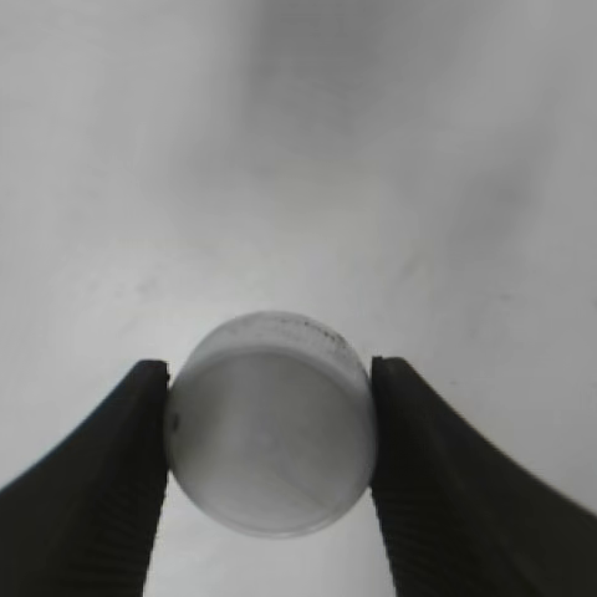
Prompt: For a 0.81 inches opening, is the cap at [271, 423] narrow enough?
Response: Nope.

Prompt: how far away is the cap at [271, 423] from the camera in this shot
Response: About 4.1 inches.

